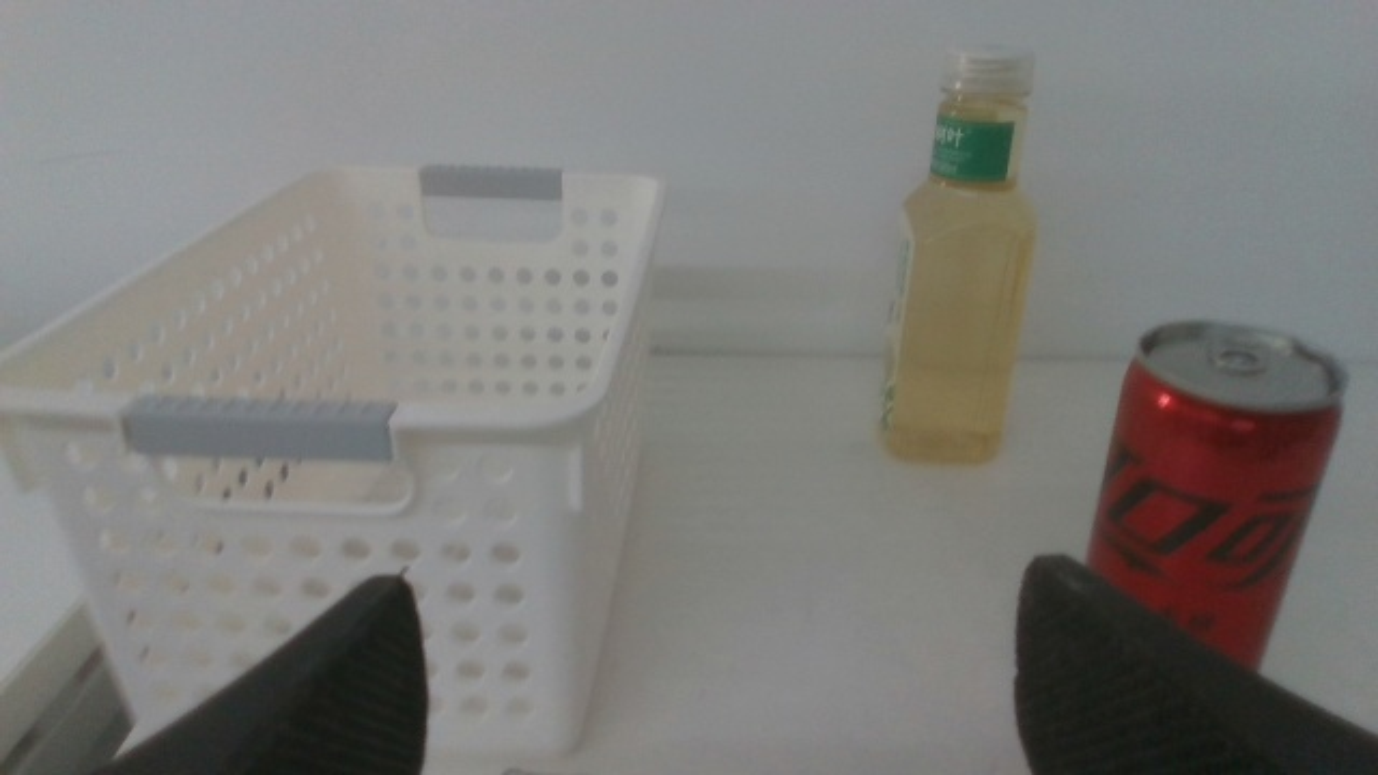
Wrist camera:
The can appears at a camera distance of 26.3 centimetres.
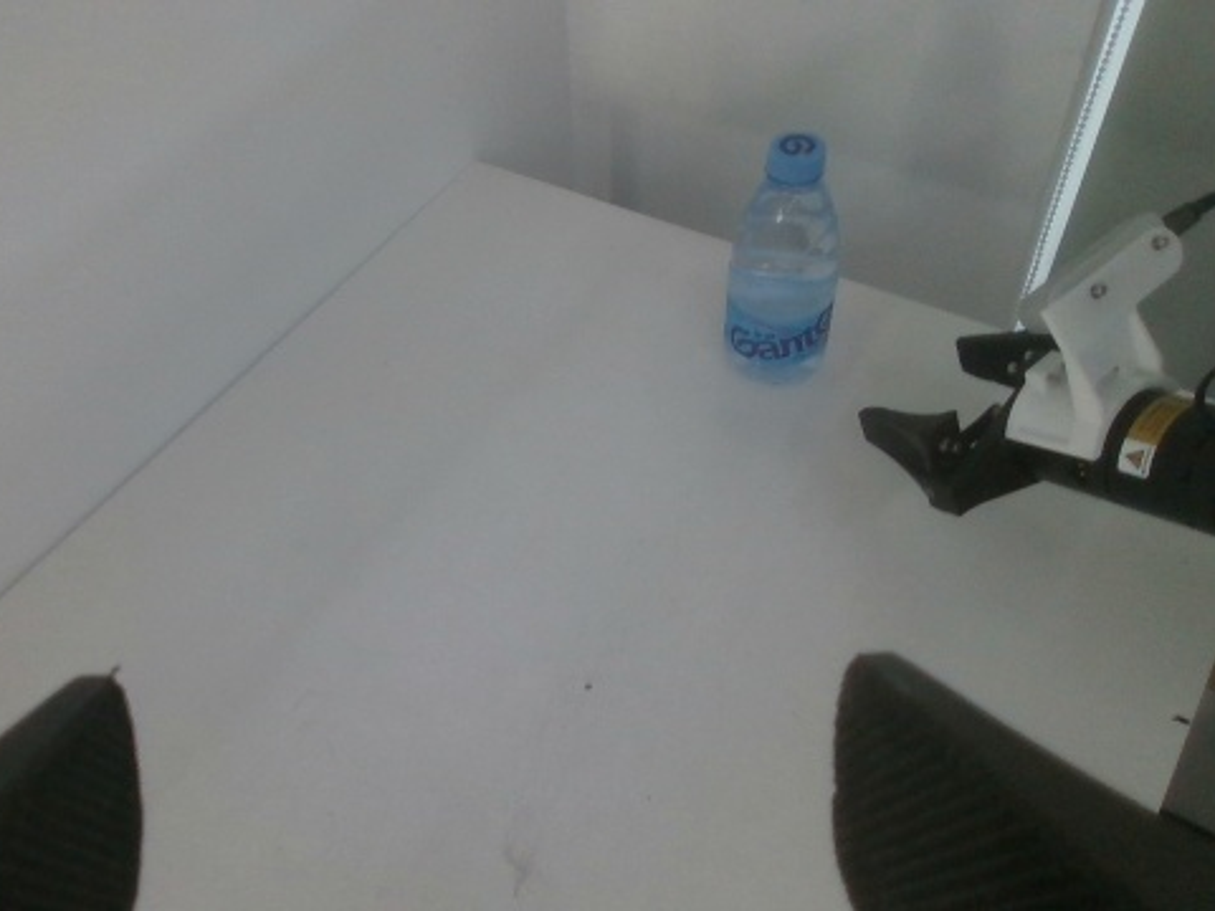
The blue cap appears at a camera distance of 61.7 centimetres.
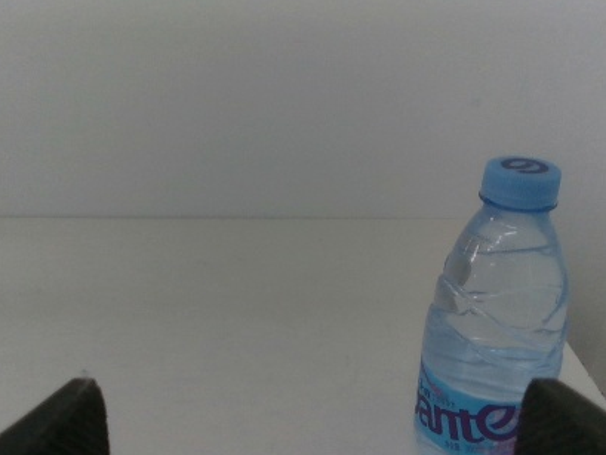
The bottle appears at a camera distance of 29.5 centimetres.
